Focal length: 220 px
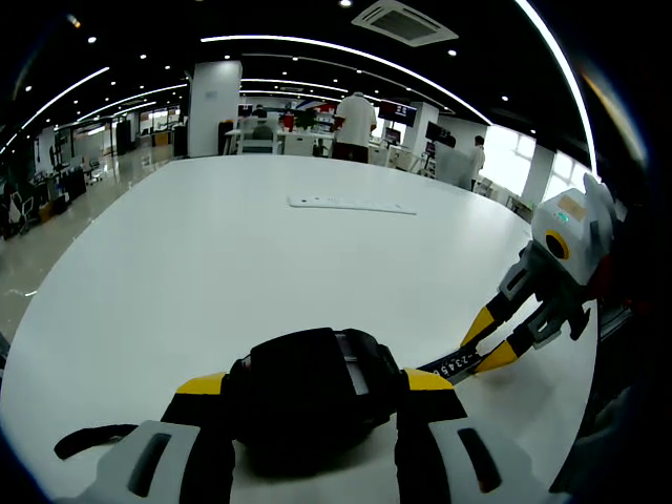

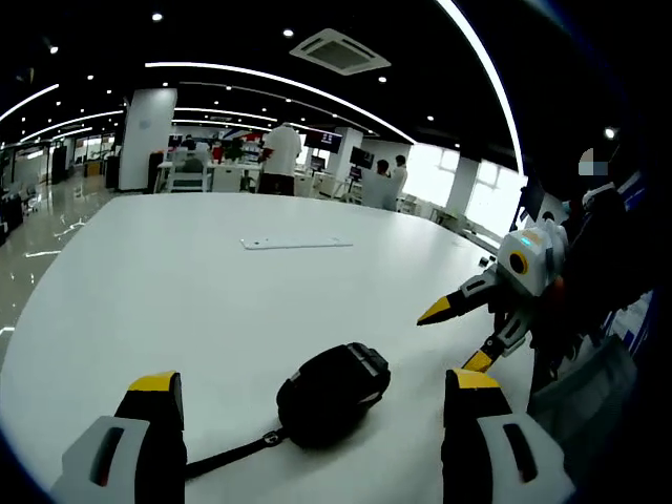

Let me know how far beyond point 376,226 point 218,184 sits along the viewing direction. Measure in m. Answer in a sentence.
Along the viewing axis, point 218,184 lies beyond point 376,226 by 1.903 metres.

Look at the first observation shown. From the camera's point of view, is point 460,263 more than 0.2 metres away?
yes

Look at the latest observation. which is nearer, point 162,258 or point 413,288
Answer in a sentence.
Between point 162,258 and point 413,288, the one that comes first in depth is point 162,258.

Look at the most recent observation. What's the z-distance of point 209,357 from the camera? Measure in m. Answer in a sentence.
The distance from the camera to point 209,357 is 0.193 metres.

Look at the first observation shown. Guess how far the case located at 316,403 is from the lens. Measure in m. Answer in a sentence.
The case located at 316,403 is at a depth of 0.070 metres.

